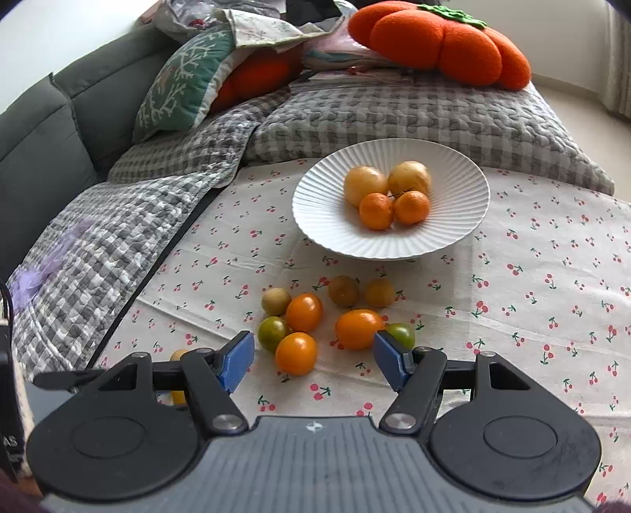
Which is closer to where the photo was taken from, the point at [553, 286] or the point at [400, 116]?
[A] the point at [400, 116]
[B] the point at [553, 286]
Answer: B
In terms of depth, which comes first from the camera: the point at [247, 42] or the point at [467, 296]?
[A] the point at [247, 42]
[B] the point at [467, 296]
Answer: B
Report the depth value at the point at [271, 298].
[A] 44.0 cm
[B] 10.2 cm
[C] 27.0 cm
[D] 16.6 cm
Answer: C
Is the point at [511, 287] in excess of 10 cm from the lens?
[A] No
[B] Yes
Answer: B
